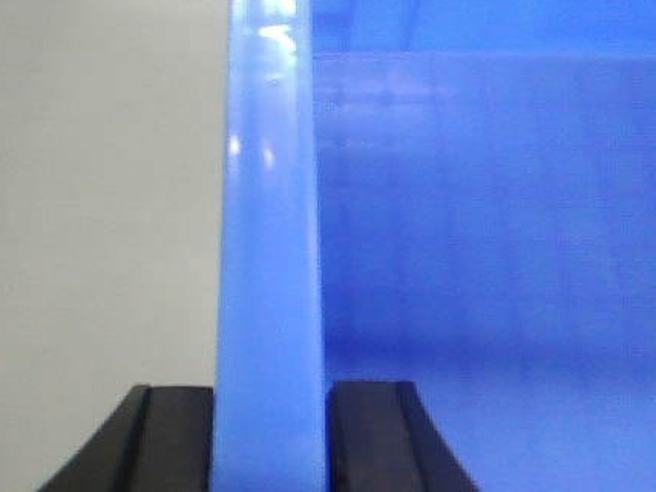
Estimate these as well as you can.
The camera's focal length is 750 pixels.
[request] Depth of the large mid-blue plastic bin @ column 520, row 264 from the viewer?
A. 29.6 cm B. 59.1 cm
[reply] A.
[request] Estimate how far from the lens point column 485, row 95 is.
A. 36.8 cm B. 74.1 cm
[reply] A.
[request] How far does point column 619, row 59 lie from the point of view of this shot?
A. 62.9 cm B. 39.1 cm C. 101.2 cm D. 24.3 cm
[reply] B.
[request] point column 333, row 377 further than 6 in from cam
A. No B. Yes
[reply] B.
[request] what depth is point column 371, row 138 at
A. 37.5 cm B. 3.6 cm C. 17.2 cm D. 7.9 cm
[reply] A.
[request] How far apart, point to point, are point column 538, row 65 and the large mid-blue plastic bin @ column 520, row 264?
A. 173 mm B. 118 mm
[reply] B.
